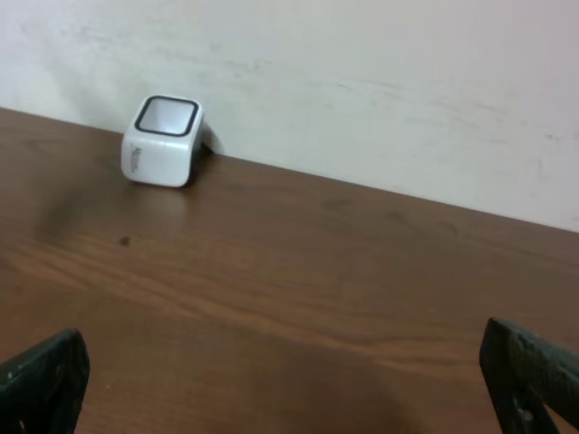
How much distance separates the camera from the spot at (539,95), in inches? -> Close to 20.3 inches.
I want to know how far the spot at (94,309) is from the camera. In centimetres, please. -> Its depth is about 31.2 centimetres.
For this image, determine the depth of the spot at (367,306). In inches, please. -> Close to 14.7 inches.
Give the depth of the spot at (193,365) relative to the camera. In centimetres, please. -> 28.3 centimetres from the camera.
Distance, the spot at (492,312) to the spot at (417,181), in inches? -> Roughly 9.8 inches in a straight line.
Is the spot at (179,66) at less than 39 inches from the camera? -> Yes.
